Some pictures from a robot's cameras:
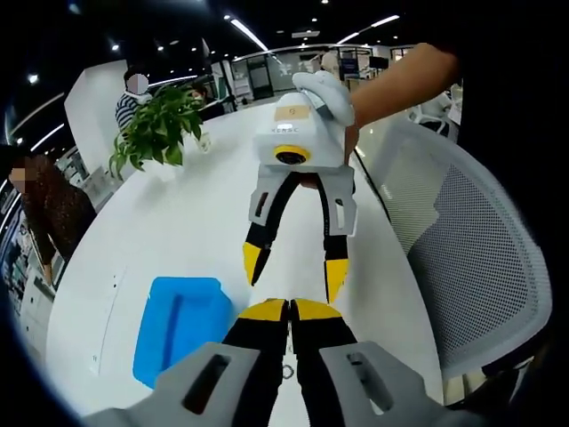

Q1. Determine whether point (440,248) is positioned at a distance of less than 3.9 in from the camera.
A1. No

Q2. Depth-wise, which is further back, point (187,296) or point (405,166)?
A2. Point (405,166)

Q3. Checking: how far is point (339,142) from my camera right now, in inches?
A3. 5 in

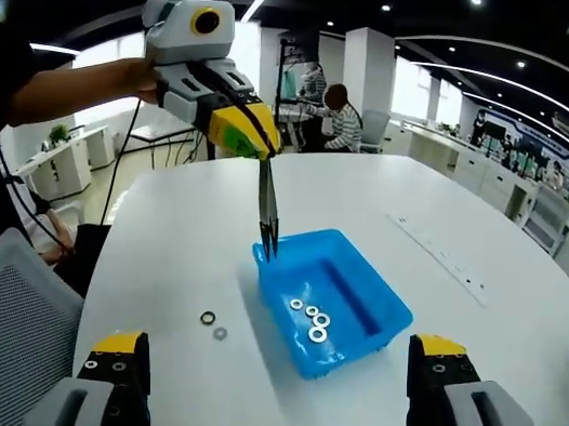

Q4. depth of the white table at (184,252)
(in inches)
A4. 13 in

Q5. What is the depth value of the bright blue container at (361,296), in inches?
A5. 10 in

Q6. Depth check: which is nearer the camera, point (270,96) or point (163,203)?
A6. Point (163,203)

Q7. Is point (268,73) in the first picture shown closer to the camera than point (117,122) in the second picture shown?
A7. No

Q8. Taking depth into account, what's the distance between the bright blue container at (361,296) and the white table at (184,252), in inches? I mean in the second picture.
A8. 10 in

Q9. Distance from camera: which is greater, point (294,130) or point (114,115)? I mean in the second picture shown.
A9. Point (114,115)

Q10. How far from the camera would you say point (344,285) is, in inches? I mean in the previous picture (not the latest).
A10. 9 in

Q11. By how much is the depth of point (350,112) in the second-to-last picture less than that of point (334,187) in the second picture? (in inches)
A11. 18 in

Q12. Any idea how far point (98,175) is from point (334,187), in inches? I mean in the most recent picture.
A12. 147 in

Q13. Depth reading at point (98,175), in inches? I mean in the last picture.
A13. 106 in

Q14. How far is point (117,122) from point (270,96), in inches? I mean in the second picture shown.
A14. 115 in

